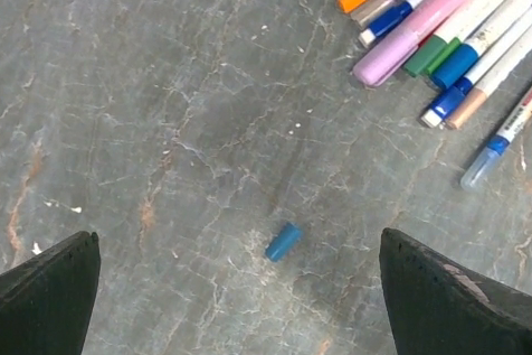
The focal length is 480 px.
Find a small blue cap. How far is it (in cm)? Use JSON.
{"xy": [290, 233], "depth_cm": 35.7}
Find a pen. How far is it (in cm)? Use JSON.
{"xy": [487, 159], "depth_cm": 33.8}
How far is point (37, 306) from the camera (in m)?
0.103
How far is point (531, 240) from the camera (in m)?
0.346
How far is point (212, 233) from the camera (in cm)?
37.1
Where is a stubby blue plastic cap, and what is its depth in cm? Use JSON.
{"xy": [461, 62], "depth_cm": 33.3}
